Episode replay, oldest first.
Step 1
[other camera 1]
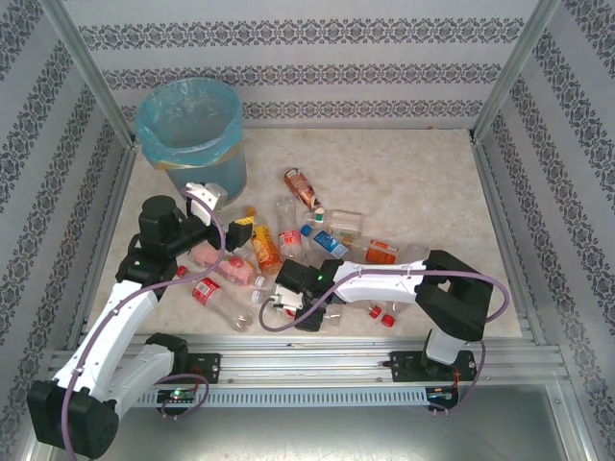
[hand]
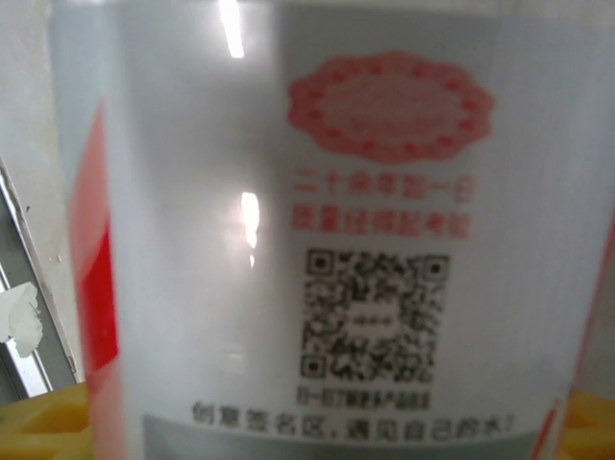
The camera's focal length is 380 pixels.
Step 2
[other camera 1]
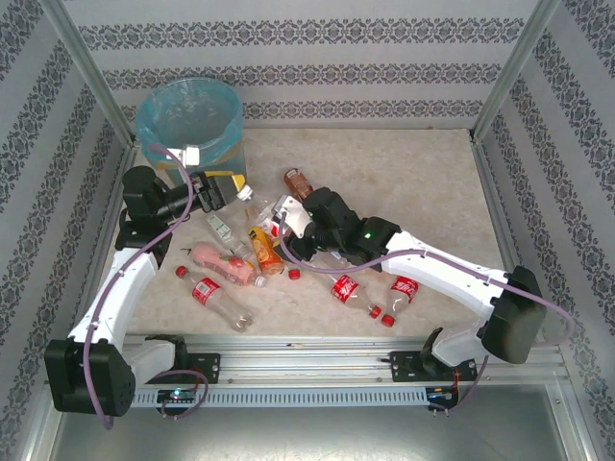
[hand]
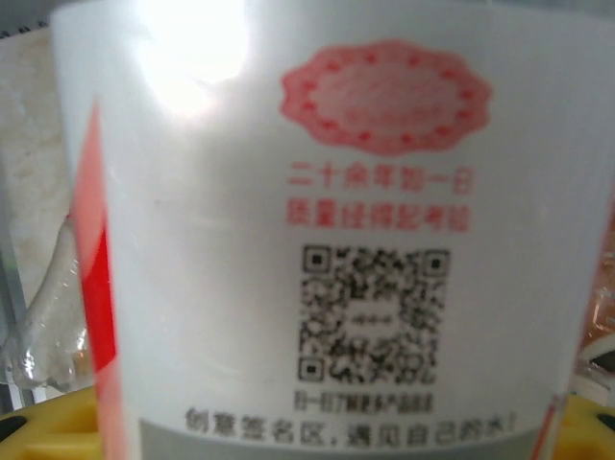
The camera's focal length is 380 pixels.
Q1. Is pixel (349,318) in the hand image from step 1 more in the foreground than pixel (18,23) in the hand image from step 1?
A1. yep

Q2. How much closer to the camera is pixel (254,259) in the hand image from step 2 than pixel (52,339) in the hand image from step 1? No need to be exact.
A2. 5 cm

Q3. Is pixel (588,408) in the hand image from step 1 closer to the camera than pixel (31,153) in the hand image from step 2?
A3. yep

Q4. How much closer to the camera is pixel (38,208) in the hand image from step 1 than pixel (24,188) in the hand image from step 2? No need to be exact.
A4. 27 cm

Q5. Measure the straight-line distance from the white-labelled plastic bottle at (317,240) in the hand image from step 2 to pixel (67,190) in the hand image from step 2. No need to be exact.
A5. roughly 38 cm

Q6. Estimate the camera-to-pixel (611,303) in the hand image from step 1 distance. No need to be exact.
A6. roughly 10 cm

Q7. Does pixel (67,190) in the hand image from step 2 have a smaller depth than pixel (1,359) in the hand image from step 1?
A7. nope

